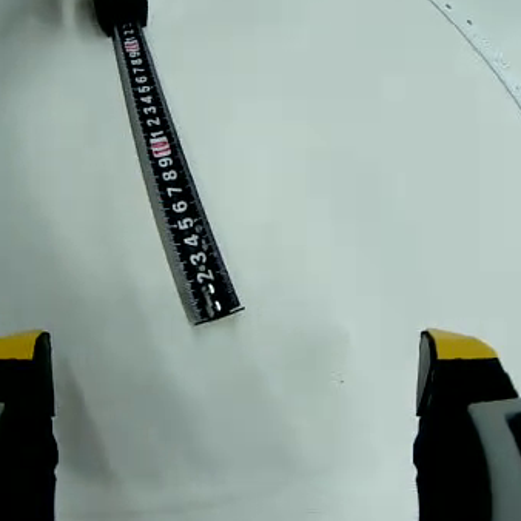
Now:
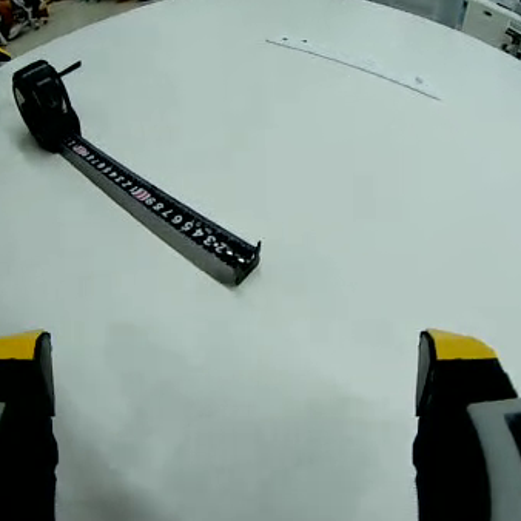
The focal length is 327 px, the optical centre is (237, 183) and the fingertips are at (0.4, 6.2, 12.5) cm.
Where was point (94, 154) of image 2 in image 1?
[143, 60]
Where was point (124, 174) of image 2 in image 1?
[158, 106]
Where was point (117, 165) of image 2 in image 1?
[158, 89]
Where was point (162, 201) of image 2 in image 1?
[178, 169]
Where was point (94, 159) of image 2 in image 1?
[139, 66]
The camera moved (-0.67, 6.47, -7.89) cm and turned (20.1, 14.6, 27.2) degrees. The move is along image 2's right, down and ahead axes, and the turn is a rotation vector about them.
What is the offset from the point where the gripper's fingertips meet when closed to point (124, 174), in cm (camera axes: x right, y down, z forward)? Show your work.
In image 1: (158, 106)
Lens distortion: small
Corrected for the turn = (158, 106) rotated by (-20.1, -14.6, -27.2) degrees = (62, 288)
Shift in y = 288 - 174 = 114 px
Pixels from centre = 288 - 183 = 105 px
Depth = (focal length * move down - pixels from centre * move ahead) / shift = (327 * 6.47 - 105 * (-7.89)) / 114 = (2115.69 - (-828.45)) / 114 = 2944.14 / 114 = 25.8 cm
Right of the camera: about -9.3 cm
Down from the camera: about -0.7 cm
From the fingertips = (right, down, depth) - fingertips = (-9.3, -0.7, 25.8) - (0.4, 6.2, 12.5) = (-9.7, -6.9, 13.3) cm
Between the fingers? no
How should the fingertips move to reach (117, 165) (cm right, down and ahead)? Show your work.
In image 1: (158, 89)
Lens distortion: small
Corrected for the turn = (158, 89) rotated by (-20.1, -14.6, -27.2) degrees = (56, 270)
Shift in y = 270 - 165 = 105 px
Pixels from centre = 270 - 183 = 87 px
Depth = (focal length * move down - pixels from centre * move ahead) / shift = (327 * 6.47 - 87 * (-7.89)) / 105 = (2115.69 - (-686.43)) / 105 = 2802.12 / 105 = 26.7 cm
Right of the camera: about -10.2 cm
Down from the camera: about -1.6 cm
From the fingertips = (right, down, depth) - fingertips = (-10.2, -1.6, 26.7) - (0.4, 6.2, 12.5) = (-10.6, -7.8, 14.2) cm
Between the fingers? no
